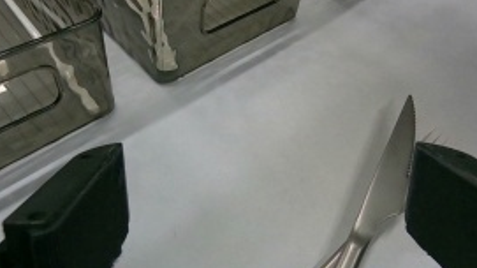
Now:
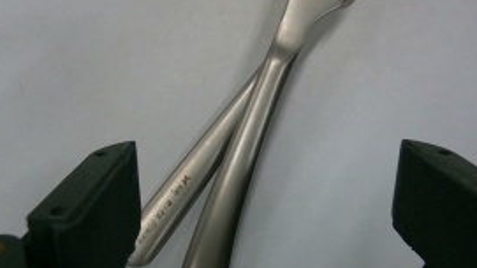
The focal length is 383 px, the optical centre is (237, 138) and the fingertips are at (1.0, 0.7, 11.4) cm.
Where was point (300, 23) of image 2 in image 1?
[370, 220]
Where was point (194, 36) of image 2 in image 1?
[295, 217]
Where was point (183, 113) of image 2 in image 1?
out of view
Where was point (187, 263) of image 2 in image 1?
out of view
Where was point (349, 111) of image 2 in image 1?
out of view
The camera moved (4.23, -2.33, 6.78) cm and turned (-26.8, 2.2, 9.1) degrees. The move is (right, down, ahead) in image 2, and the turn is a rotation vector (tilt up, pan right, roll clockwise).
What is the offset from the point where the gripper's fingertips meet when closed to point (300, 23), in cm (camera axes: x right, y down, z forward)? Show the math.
Match in image 1: (370, 220)
Lens distortion: small
Corrected for the turn = (370, 220) rotated by (26.8, -2.2, -9.1) degrees = (353, 17)
Shift in x = 353 - 300 = 53 px
Pixels from centre = 353 - 237 = 116 px
Depth = (focal length · move right - pixels from centre · move ahead) / shift = (383 · 4.23 - 116 · 6.78) / 53 = (1620.09 - 786.48) / 53 = 833.61 / 53 = 15.7 cm
Right of the camera = (x - centre x) · depth / focal length = (300 - 237) · 15.7 / 383 = 2.6 cm
Down from the camera = (y - centre y) · depth / focal length = (23 - 138) · 15.7 / 383 = -4.7 cm
From the fingertips = (right, down, depth) - fingertips = (2.6, -4.7, 15.7) - (1.0, 0.7, 11.4) = (1.6, -5.4, 4.3) cm
Would the fingertips close on that exact spot? no
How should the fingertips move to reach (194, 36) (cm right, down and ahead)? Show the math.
Match in image 1: (295, 217)
Lens distortion: small
Corrected for the turn = (295, 217) rotated by (26.8, -2.2, -9.1) degrees = (278, 26)
Shift in x = 278 - 194 = 84 px
Pixels from centre = 278 - 237 = 41 px
Depth = (focal length · move right - pixels from centre · move ahead) / shift = (383 · 4.23 - 41 · 6.78) / 84 = (1620.09 - 277.98) / 84 = 1342.11 / 84 = 16.0 cm
Right of the camera = (x - centre x) · depth / focal length = (194 - 237) · 16.0 / 383 = -1.8 cm
Down from the camera = (y - centre y) · depth / focal length = (36 - 138) · 16.0 / 383 = -4.3 cm
From the fingertips = (right, down, depth) - fingertips = (-1.8, -4.3, 16.0) - (1.0, 0.7, 11.4) = (-2.8, -5.0, 4.6) cm
Would the fingertips close on that exact spot? no
